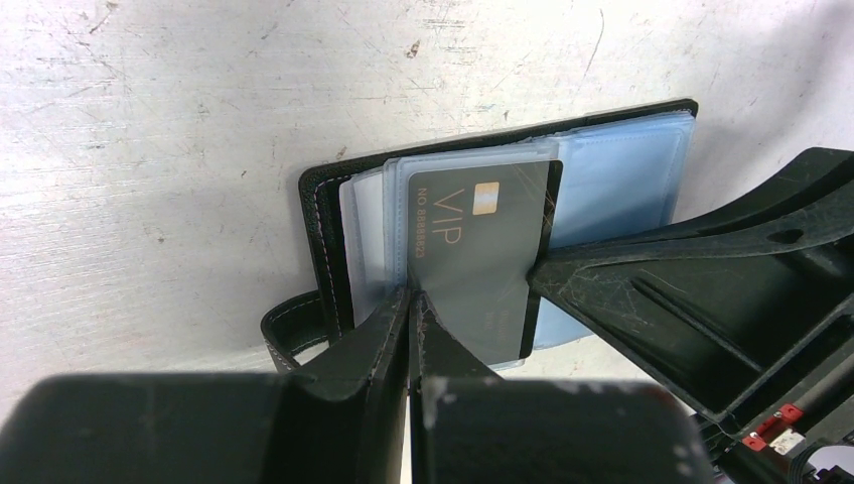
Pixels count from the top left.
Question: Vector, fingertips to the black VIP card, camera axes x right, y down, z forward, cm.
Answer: [2.3, -3.0, -0.5]

